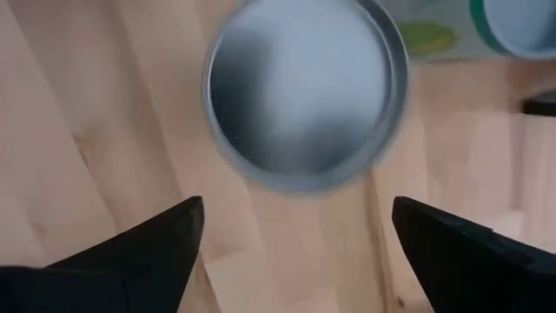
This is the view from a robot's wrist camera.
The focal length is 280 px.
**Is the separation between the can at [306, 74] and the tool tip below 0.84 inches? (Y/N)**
N

